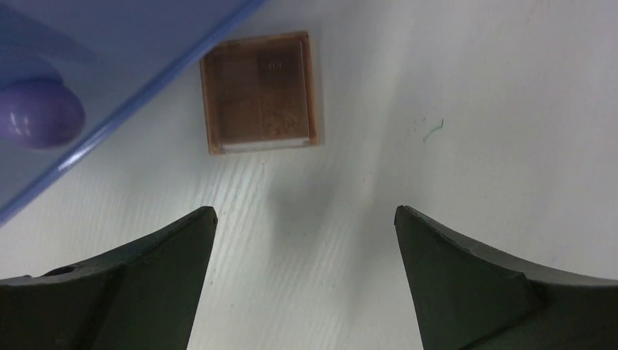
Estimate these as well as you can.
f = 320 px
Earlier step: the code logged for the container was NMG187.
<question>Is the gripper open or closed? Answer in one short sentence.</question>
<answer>The gripper is open.</answer>
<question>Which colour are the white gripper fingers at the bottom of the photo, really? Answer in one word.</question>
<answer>Black</answer>
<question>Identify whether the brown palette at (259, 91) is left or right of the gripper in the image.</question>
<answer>left</answer>
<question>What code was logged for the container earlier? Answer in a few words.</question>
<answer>NMG187</answer>
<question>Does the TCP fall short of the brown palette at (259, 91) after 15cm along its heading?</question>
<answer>no</answer>
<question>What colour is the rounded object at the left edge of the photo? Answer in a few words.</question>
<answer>Dark purple.</answer>
